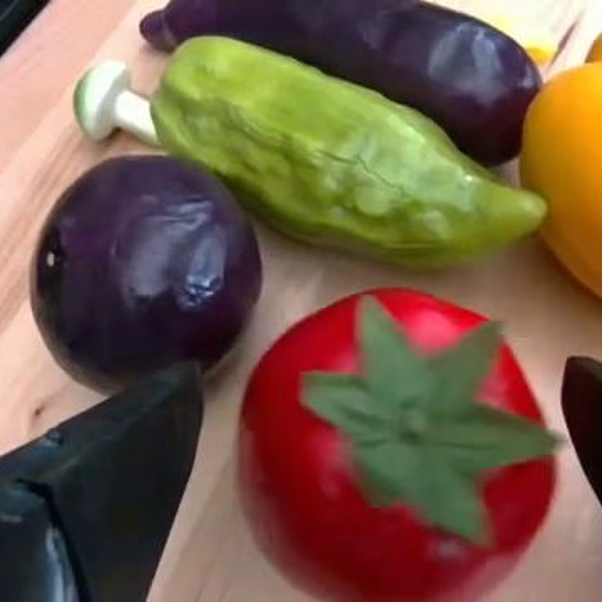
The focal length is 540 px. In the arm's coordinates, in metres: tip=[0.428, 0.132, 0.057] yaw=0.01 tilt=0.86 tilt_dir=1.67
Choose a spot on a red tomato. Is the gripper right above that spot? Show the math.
Red tomato: at (402, 442)
Spot straight below the gripper: (374, 395)
Error right in the image ≈ 0.005 m
Error up in the image ≈ -0.013 m
Image right, in the arm's axes = (cos(yaw), sin(yaw)) = (cos(0.01), sin(0.01)) = (1.000, 0.010)
Image up, in the arm's axes = (-sin(yaw), cos(yaw)) = (-0.010, 1.000)
Move = error right * image right + error up * image up = 0.005 * (1.000, 0.010) + (-0.013) * (-0.010, 1.000) = (0.005, -0.013) m
Goal = tip + move = (0.428, 0.132) + (0.005, -0.013) = (0.433, 0.119) m
Length of the move = sqrt(0.005^2 + (-0.013)^2) = 0.014 m
Lined up (within 0.02 m)? 0.014 < 0.02, so yes
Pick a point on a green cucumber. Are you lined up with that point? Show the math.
Green cucumber: at (326, 159)
Spot straight below the gripper: (374, 395)
Error right in the image ≈ -0.009 m
Error up in the image ≈ 0.068 m
Image right, in the arm's axes = (cos(yaw), sin(yaw)) = (cos(0.01), sin(0.01)) = (1.000, 0.010)
Image up, in the arm's axes = (-sin(yaw), cos(yaw)) = (-0.010, 1.000)
Move = error right * image right + error up * image up = -0.009 * (1.000, 0.010) + 0.068 * (-0.010, 1.000) = (-0.010, 0.068) m
Goal = tip + move = (0.428, 0.132) + (-0.010, 0.068) = (0.418, 0.200) m
Length of the move = sqrt((-0.010)^2 + 0.068^2) = 0.069 m
Lined up (within 0.02 m)? 0.069 >= 0.02, so no
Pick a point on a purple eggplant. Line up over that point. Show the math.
Purple eggplant: at (360, 59)
Spot straight below the gripper: (374, 395)
Error right in the image ≈ 0.001 m
Error up in the image ≈ 0.116 m
Image right, in the arm's axes = (cos(yaw), sin(yaw)) = (cos(0.01), sin(0.01)) = (1.000, 0.010)
Image up, in the arm's axes = (-sin(yaw), cos(yaw)) = (-0.010, 1.000)
Move = error right * image right + error up * image up = 0.001 * (1.000, 0.010) + 0.116 * (-0.010, 1.000) = (0.000, 0.116) m
Goal = tip + move = (0.428, 0.132) + (0.000, 0.116) = (0.428, 0.248) m
Length of the move = sqrt(0.000^2 + 0.116^2) = 0.116 m
Lined up before the move (within 0.02 m)? 0.116 >= 0.02, so no
